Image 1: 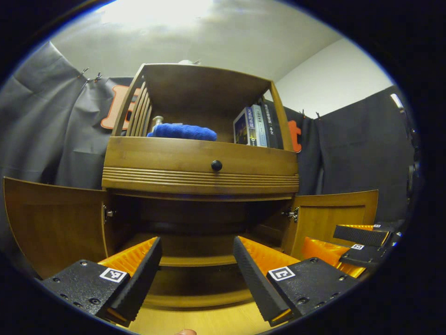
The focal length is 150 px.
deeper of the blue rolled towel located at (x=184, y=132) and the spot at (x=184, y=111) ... the spot at (x=184, y=111)
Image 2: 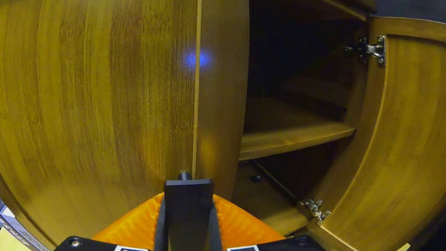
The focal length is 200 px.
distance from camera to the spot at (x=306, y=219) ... 16.0 in
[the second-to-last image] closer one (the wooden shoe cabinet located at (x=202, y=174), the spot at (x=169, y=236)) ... the wooden shoe cabinet located at (x=202, y=174)
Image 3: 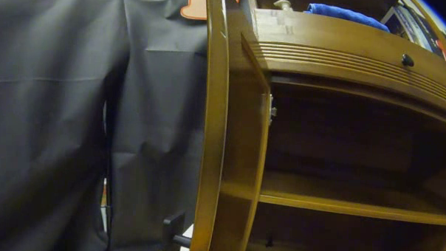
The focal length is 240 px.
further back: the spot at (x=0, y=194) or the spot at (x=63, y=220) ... the spot at (x=63, y=220)
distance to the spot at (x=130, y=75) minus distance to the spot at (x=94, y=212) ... 3.7 in
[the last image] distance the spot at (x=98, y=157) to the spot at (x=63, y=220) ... 8.4 in
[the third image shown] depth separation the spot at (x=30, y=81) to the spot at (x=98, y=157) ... 6.9 in
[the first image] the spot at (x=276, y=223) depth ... 17.8 in
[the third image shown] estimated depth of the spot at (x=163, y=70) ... 26.8 in
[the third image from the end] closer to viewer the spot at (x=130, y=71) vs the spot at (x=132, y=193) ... the spot at (x=132, y=193)
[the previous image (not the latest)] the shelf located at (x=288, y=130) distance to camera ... 10.9 in
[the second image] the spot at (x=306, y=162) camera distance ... 16.9 in
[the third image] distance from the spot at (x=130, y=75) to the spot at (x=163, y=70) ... 3.9 in
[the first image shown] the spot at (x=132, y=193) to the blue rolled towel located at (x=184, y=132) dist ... 8.4 in
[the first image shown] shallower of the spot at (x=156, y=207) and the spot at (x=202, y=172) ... the spot at (x=202, y=172)
